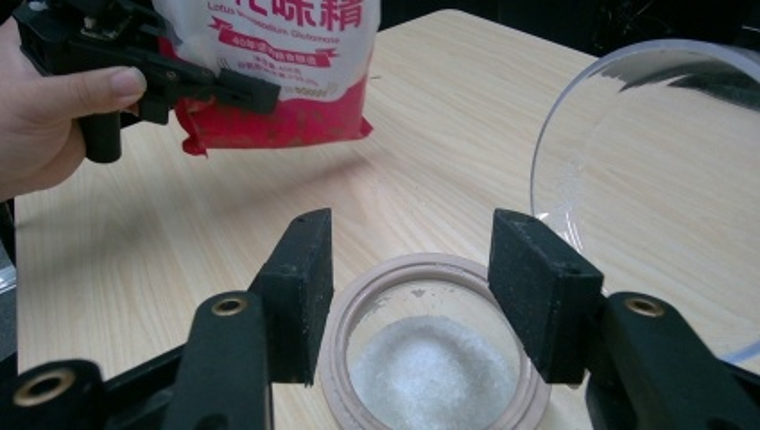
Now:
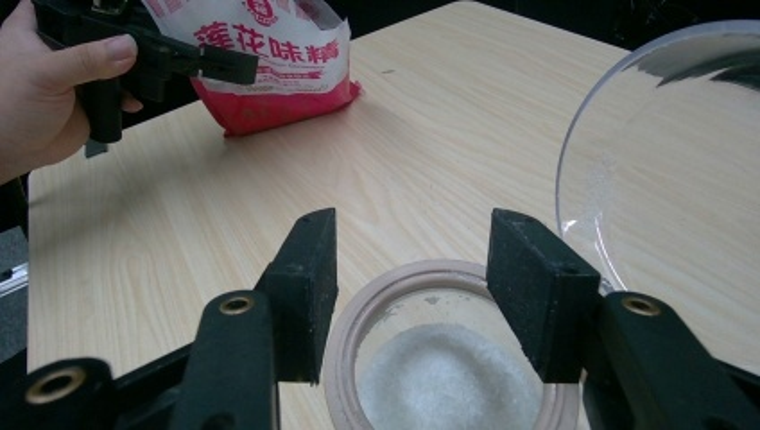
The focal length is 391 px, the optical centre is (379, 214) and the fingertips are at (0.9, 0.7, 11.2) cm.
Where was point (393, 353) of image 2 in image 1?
[381, 344]
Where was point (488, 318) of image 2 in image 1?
[472, 309]
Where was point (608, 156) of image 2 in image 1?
[577, 156]
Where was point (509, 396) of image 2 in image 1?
[491, 381]
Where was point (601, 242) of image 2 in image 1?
[572, 237]
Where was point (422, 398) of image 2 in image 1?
[409, 383]
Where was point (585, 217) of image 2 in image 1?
[556, 213]
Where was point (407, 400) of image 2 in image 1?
[396, 385]
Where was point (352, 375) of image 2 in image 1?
[344, 361]
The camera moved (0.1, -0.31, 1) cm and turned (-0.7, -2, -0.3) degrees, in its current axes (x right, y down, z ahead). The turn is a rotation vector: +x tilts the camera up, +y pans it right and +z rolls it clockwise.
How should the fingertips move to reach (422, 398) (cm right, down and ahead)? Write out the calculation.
In image 1: (409, 383)
Lens distortion: small
Without the rotation = (409, 383) rotated by (0.7, 2, 0.3) degrees = (422, 378)
Shift in y = 378 − 398 = -20 px
Pixels from centre = 378 − 214 = 164 px
Depth = (focal length × move down − pixels from centre × move ahead) ÷ shift = (391 × (-0.31) − 164 × 1) ÷ (-20) = (-121.21 − 164) ÷ (-20) = -285.21 ÷ (-20) = 14.3 cm
Right of the camera = (x − centre x) × depth ÷ focal length = (422 − 379) × 14.3 ÷ 391 = 1.6 cm
Down from the camera = (y − centre y) × depth ÷ focal length = (398 − 214) × 14.3 ÷ 391 = 6.7 cm
Offset = (right, down, depth) − fingertips = (1.6, 6.7, 14.3) − (0.9, 0.7, 11.2) = (0.7, 6.0, 3.1) cm
Between the fingers? no
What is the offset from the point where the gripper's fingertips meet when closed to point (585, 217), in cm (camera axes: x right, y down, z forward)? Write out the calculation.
In image 1: (556, 213)
Lens distortion: small
Without the rotation = (556, 213) rotated by (0.7, 2, 0.3) degrees = (573, 209)
Shift in x = 573 − 585 = -12 px
Pixels from centre = 573 − 379 = 194 px
Depth = (focal length × move right − pixels from centre × move ahead) ÷ shift = (391 × 0.1 − 194 × 1) ÷ (-12) = (39.1 − 194) ÷ (-12) = -154.9 ÷ (-12) = 12.9 cm
Right of the camera = (x − centre x) × depth ÷ focal length = (585 − 379) × 12.9 ÷ 391 = 6.8 cm
Down from the camera = (y − centre y) × depth ÷ focal length = (217 − 214) × 12.9 ÷ 391 = 0.1 cm
Offset = (right, down, depth) − fingertips = (6.8, 0.1, 12.9) − (0.9, 0.7, 11.2) = (5.9, -0.6, 1.7) cm
Between the fingers? no
